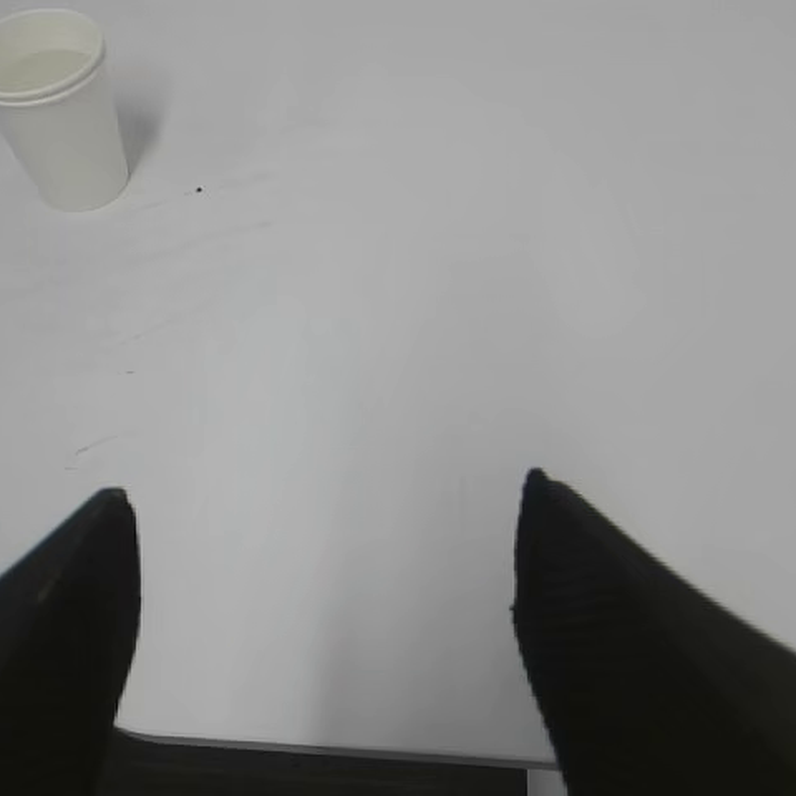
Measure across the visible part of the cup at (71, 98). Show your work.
Actual size ≈ 6.3 cm
Opposite edges: (7, 142), (108, 74)
Apparent size = √((108 - 7)² + (142 - 74)²) = 122 px
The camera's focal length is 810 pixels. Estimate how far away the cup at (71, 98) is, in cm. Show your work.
Depth = focal length × actual size / apparent size = 810 × 6.3 / 122 = 41.8 cm
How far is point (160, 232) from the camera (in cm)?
45.8
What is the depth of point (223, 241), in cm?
45.3
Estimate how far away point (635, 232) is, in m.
0.440
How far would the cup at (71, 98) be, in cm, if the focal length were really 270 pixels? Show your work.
Depth = focal length × actual size / apparent size = 270 × 6.3 / 122 = 13.9 cm
